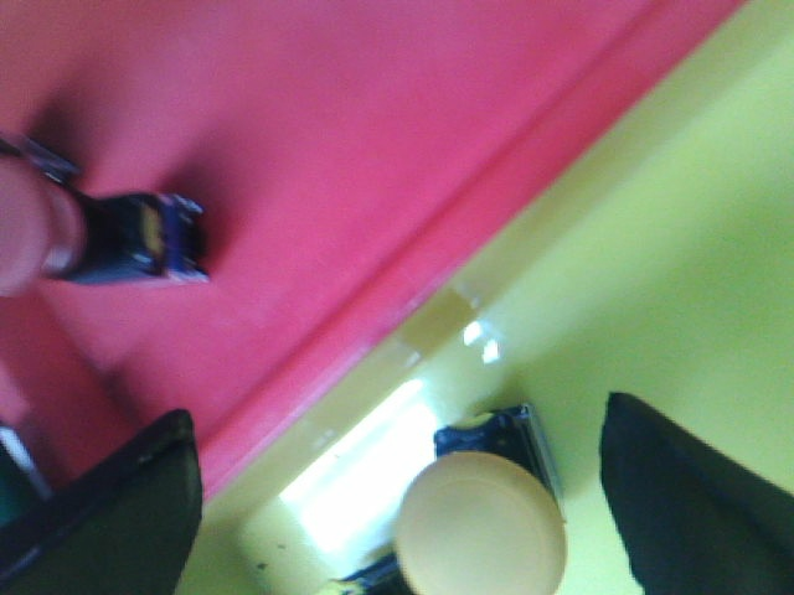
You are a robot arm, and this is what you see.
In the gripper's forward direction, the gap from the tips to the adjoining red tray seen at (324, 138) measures 13.2 cm.
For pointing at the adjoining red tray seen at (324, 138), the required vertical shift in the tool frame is up.
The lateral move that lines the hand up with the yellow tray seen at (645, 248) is 7.7 cm to the right.
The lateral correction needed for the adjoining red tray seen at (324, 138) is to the left.
